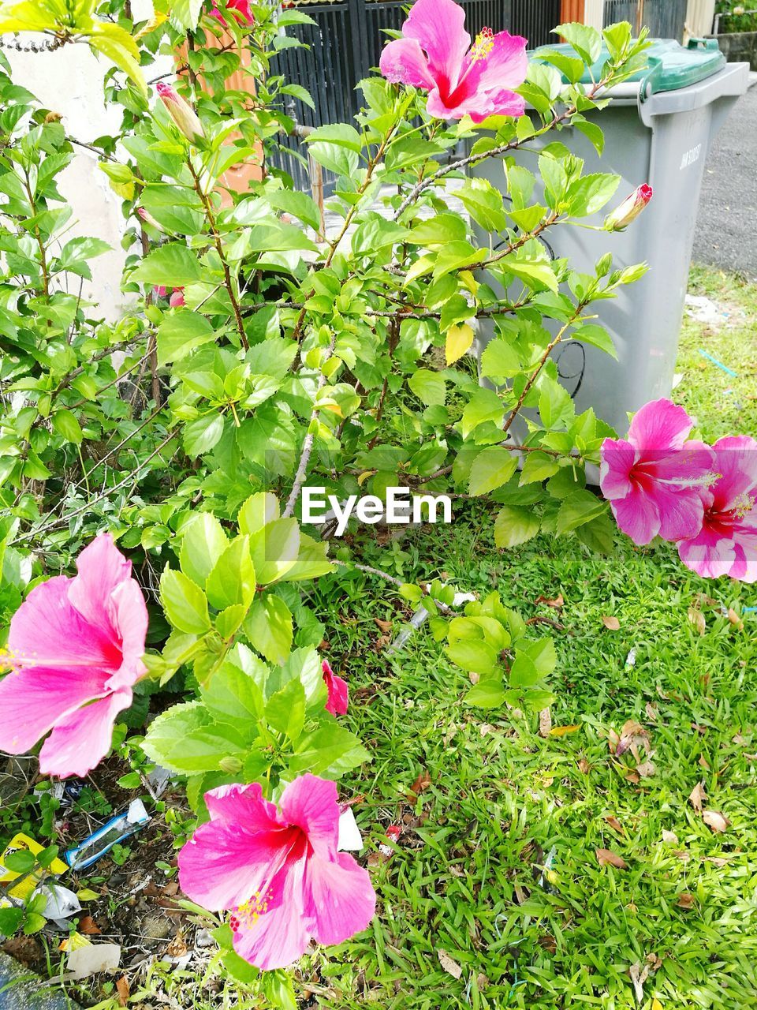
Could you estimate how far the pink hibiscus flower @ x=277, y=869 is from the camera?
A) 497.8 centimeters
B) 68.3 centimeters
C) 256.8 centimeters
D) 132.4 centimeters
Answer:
B)
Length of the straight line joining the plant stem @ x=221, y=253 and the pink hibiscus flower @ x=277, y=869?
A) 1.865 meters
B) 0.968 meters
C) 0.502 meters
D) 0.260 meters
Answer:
C)
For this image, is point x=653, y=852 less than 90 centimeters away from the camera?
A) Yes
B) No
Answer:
B)
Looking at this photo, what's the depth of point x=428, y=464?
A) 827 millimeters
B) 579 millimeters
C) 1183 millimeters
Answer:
C)
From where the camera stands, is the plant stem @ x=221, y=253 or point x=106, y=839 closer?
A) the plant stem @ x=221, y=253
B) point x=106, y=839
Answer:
A)
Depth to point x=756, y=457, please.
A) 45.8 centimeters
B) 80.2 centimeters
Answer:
B)
